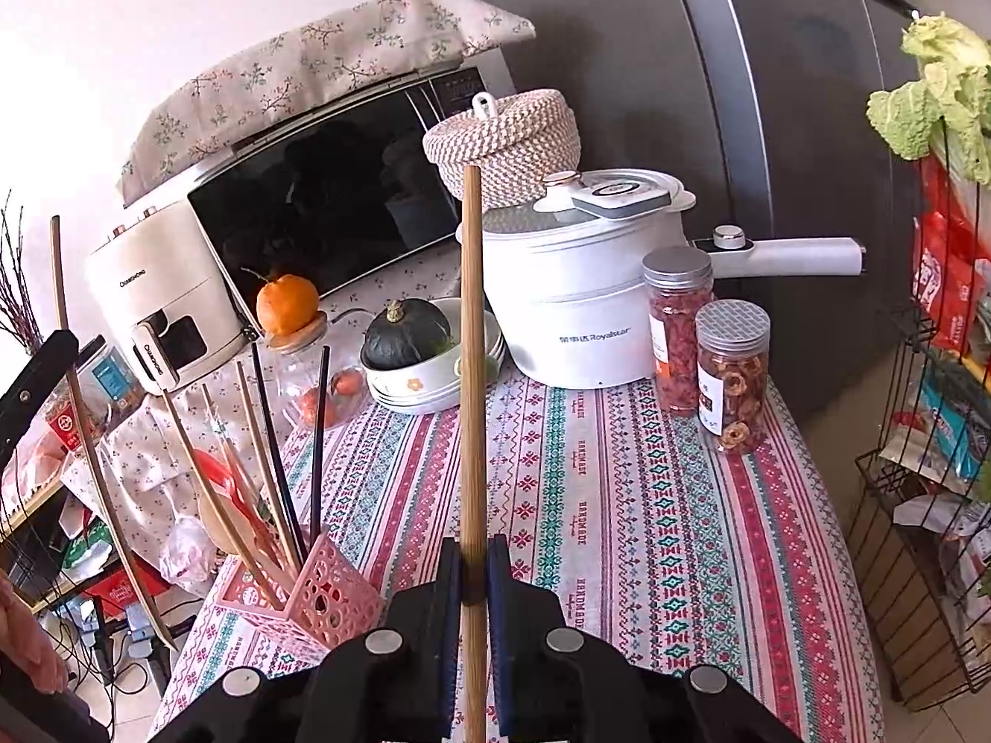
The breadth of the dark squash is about 9.6 centimeters.
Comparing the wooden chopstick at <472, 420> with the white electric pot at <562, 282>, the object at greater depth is the white electric pot.
